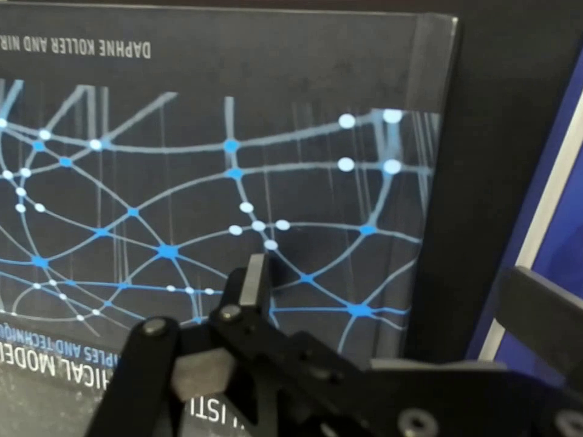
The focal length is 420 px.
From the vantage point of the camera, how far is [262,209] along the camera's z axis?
15.1 cm

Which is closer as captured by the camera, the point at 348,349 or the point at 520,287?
the point at 520,287

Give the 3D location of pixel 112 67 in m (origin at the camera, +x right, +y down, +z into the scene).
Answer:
(-0.066, -0.055, 0.154)

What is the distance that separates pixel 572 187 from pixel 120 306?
0.175m

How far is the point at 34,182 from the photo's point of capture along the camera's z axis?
17.8 centimetres

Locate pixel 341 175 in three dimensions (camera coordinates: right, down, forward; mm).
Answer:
(17, -15, 140)

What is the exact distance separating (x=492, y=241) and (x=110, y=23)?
0.173 metres

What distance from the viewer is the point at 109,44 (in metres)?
0.152

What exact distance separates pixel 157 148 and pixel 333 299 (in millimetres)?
86

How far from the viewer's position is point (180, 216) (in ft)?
0.530

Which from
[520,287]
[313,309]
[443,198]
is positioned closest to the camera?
[520,287]

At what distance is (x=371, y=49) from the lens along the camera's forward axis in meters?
0.127

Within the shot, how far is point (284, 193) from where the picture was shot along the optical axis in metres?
0.147

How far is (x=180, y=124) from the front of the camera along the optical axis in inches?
5.98

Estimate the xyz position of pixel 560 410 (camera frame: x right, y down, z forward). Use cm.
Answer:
(4.7, 3.4, 7.1)

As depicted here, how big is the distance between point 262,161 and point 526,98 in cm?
10.6

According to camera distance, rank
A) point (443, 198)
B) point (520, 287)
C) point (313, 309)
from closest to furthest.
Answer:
1. point (520, 287)
2. point (313, 309)
3. point (443, 198)

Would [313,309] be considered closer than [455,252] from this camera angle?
Yes

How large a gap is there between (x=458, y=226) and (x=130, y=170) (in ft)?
0.453

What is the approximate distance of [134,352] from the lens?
97mm

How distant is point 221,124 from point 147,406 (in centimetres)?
9.6

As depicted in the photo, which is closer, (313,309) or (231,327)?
(231,327)

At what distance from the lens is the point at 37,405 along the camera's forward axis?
0.704ft
